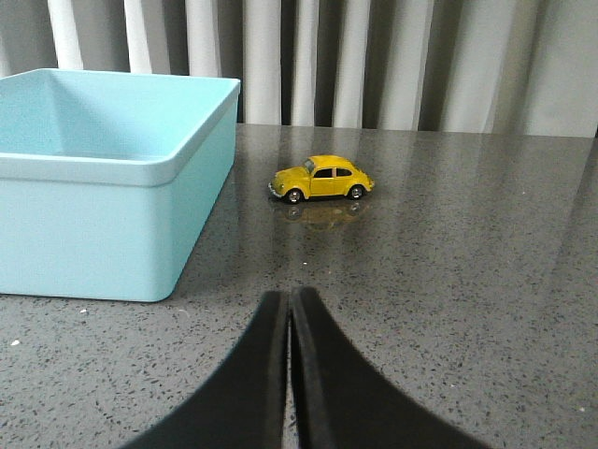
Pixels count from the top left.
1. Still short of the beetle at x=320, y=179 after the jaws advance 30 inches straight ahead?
no
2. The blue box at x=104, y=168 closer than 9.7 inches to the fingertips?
yes
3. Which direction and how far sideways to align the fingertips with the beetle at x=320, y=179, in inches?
It's 1.0 inches right.
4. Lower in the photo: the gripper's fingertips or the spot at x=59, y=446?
In the photo, the spot at x=59, y=446 appears lower than the gripper's fingertips.
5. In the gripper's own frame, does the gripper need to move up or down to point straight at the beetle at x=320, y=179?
Move down.
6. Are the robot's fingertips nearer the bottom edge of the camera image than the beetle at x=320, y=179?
Yes.
